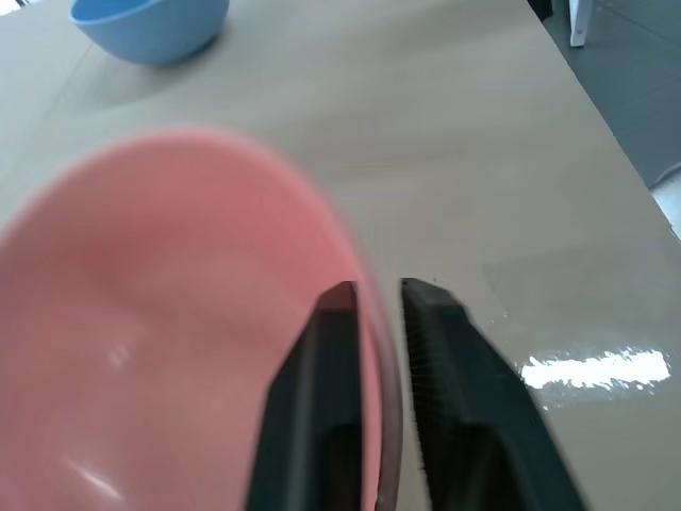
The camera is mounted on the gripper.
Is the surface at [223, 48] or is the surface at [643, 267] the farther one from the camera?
The surface at [223, 48].
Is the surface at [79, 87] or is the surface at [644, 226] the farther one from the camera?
The surface at [79, 87].
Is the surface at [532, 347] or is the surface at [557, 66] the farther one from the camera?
The surface at [557, 66].
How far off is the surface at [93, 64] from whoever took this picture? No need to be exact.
Around 405 mm.
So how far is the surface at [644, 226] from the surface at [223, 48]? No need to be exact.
Around 323 mm.
